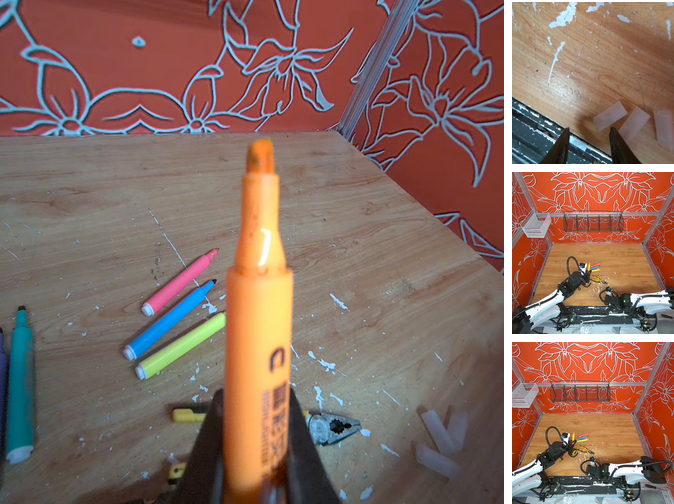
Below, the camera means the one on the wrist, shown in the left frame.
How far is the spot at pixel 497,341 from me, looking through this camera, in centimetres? 42.2 cm
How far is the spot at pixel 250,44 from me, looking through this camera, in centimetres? 53.9 cm
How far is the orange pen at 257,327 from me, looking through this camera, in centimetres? 5.9 cm
